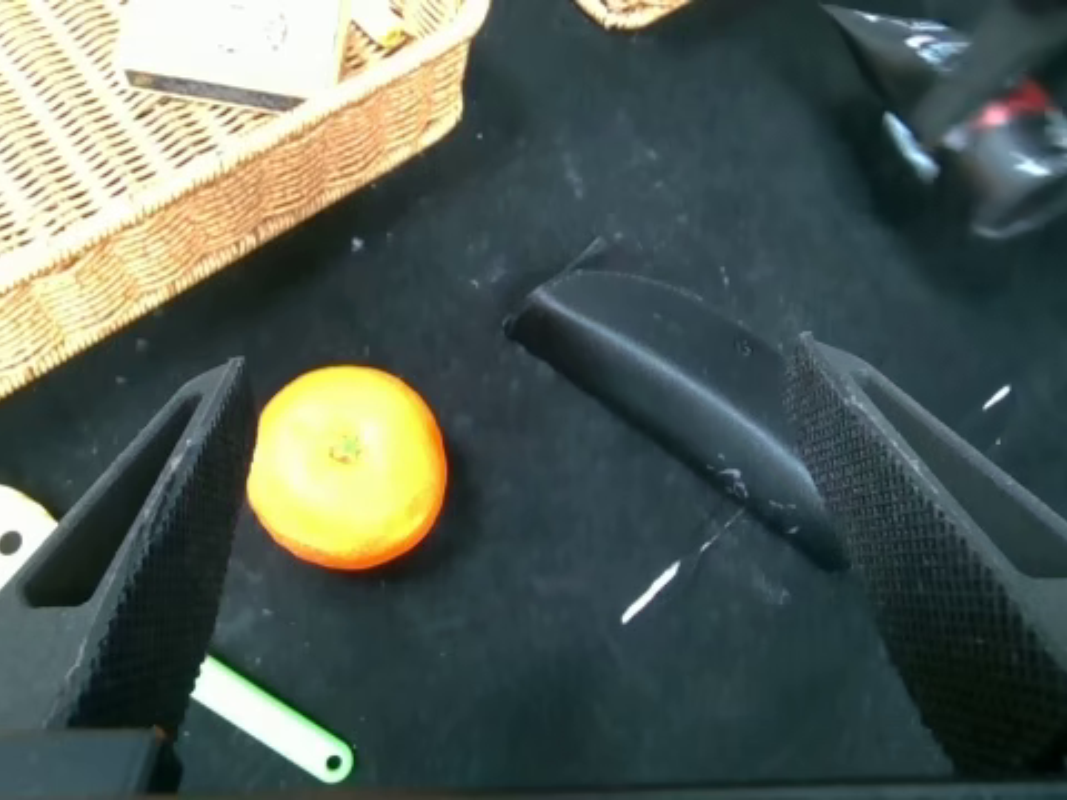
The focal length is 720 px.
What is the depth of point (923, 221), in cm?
38.3
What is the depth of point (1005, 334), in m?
0.37
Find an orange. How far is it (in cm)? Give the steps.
Pixel: (350, 456)
Edges: (346, 367), (346, 567)
Apparent size = 567 − 367 = 200 px
True size ≈ 7.1 cm
Depth = focal length × true size / apparent size = 720 × 7.1 / 200 = 25.6 cm
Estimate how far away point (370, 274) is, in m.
0.33
